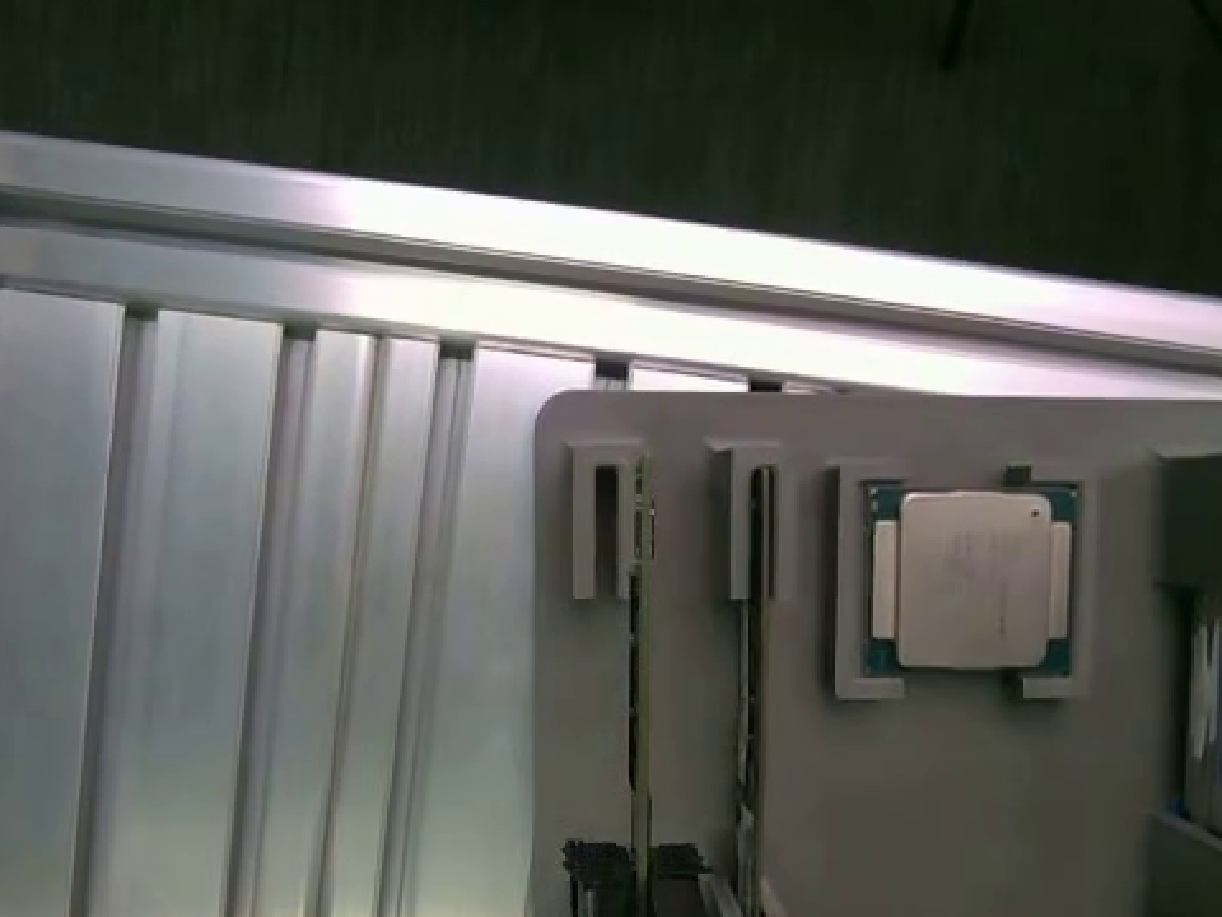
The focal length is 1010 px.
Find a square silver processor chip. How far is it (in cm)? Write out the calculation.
Pixel: (971, 548)
Endpoints: (976, 492), (976, 668)
Apparent span = 668 - 492 = 176 px
Real span ≈ 4.2 cm
Distance from the camera = focal length × real span / apparent span = 1010 × 4.2 / 176 = 24.1 cm
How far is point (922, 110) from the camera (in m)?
1.091
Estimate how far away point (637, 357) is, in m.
0.256
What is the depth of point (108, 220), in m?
0.253
